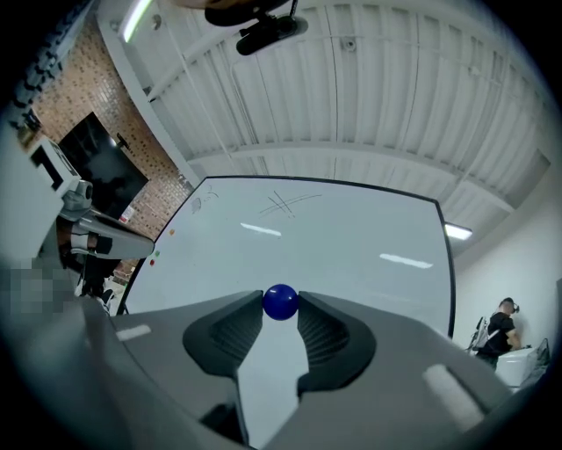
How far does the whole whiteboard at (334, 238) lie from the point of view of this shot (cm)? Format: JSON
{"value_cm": 35.2}
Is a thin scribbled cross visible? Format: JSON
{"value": true}
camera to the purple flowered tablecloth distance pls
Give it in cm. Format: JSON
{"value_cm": null}
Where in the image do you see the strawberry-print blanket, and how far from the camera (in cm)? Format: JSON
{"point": null, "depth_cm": null}
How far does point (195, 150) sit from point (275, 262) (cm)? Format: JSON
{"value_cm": 275.9}
